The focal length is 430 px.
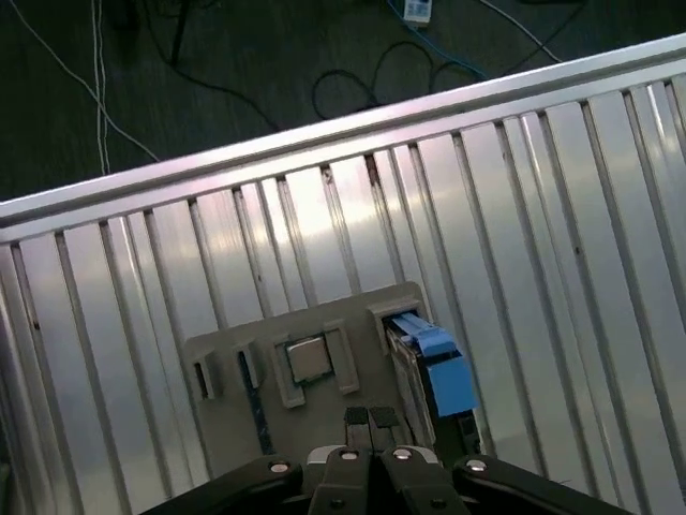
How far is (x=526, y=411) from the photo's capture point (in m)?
0.37

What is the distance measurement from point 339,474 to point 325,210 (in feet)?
0.94

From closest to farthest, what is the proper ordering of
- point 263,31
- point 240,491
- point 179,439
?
point 240,491 < point 179,439 < point 263,31

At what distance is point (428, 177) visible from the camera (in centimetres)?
37.5

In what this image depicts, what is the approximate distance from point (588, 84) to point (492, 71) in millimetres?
967

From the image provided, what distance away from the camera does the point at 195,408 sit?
1.205 feet

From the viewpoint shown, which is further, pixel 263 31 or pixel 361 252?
pixel 263 31

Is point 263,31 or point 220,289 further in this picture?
point 263,31

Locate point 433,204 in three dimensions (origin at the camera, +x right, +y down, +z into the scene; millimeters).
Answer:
(82, -51, 375)

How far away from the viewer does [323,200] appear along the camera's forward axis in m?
0.37

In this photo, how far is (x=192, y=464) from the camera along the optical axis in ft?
1.20

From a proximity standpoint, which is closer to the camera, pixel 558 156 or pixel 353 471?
pixel 353 471

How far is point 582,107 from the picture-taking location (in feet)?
1.26

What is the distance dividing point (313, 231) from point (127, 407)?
0.22m

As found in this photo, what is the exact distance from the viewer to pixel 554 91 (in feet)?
1.23

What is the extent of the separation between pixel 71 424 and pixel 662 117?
59.0 centimetres

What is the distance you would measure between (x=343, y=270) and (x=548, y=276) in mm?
181

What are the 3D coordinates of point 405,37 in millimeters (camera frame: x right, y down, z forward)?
(189, -653, 1225)

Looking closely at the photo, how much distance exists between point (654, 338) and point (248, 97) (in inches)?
44.80

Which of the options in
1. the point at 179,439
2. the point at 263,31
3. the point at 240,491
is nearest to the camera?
the point at 240,491

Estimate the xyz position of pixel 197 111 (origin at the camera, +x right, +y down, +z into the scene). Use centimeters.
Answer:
(-40.9, -43.3, 121.2)

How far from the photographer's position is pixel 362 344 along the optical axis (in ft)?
1.18

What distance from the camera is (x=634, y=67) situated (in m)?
0.38
